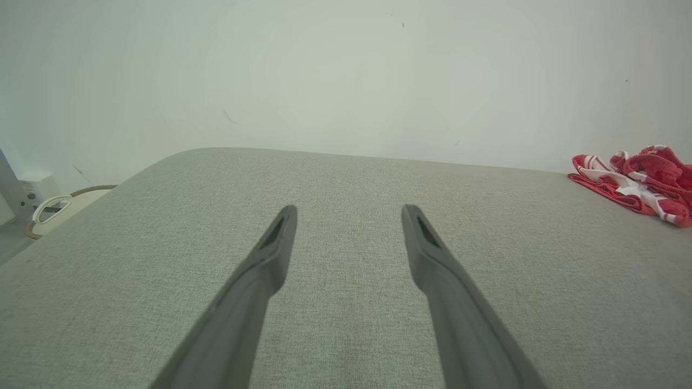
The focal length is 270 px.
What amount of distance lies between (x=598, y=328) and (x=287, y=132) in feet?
1.968

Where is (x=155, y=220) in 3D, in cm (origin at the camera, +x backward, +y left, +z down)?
(-28.0, 19.9, 3.7)

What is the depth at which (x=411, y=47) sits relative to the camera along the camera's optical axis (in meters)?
0.547

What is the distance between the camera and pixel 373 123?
617 mm

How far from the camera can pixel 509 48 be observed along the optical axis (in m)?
0.543

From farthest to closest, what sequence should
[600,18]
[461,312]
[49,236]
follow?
1. [600,18]
2. [49,236]
3. [461,312]

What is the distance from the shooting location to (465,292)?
2.55 inches

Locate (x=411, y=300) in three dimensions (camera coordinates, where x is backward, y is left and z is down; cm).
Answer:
(-20.9, -5.5, 9.1)

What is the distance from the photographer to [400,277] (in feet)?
0.740

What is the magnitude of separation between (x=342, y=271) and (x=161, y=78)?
2.050 feet

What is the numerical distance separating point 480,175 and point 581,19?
438mm

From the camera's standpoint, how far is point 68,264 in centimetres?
22.6

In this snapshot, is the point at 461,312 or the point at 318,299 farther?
the point at 318,299

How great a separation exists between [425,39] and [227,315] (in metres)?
0.619

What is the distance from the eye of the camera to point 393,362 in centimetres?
17.3

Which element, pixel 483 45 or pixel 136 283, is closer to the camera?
pixel 136 283

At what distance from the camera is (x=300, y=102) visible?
1.967ft

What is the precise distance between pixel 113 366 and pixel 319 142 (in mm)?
535

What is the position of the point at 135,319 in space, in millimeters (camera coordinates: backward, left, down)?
(-187, 151, 98)

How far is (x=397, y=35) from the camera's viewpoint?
538mm

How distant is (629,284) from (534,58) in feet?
1.666

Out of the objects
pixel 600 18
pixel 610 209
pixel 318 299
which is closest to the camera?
pixel 318 299

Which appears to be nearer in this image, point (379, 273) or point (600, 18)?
point (379, 273)
